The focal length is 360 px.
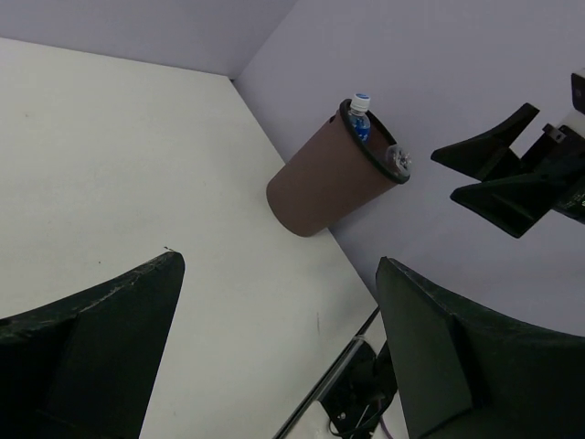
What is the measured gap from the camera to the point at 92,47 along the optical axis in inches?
24.89

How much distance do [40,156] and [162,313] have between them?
460 mm

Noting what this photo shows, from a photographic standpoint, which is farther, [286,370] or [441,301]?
[286,370]

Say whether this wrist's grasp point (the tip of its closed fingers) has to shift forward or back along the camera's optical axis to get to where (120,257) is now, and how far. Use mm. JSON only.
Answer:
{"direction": "forward", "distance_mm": 323}

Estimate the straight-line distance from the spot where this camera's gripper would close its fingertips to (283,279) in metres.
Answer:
0.532

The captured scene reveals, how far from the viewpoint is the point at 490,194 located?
0.355 metres

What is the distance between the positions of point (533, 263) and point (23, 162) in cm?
87.8

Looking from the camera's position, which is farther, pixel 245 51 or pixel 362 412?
pixel 245 51

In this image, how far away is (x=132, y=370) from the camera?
0.105 metres

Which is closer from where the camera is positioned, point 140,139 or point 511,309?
point 140,139

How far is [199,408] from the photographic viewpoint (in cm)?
44.1

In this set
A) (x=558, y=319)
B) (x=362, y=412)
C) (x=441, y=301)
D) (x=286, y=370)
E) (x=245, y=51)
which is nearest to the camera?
(x=441, y=301)

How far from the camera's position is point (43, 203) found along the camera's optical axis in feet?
1.444

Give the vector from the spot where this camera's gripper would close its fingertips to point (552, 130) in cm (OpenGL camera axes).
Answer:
(29.0, 11.8, -23.8)

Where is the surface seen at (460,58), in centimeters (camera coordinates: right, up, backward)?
(32.8, 32.0, -69.5)

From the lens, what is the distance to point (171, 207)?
0.579 metres

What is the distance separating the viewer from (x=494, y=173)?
43.8 cm

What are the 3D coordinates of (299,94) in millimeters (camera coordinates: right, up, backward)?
(17, 317, -887)

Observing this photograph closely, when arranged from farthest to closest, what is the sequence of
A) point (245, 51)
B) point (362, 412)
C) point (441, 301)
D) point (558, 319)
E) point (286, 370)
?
point (245, 51) → point (558, 319) → point (362, 412) → point (286, 370) → point (441, 301)

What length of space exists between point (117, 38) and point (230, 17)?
0.242 m

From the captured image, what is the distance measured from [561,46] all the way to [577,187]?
44.2cm

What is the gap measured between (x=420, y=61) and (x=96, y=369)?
0.805 metres

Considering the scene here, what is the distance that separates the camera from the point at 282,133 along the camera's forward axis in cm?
93.6

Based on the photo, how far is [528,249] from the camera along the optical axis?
709 millimetres

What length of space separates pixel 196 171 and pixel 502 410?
652 mm

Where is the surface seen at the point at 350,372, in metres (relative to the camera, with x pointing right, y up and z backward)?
(0.104, -0.268, -0.641)

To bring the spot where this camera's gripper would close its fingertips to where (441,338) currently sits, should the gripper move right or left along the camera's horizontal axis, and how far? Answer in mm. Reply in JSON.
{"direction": "right", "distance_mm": 41}
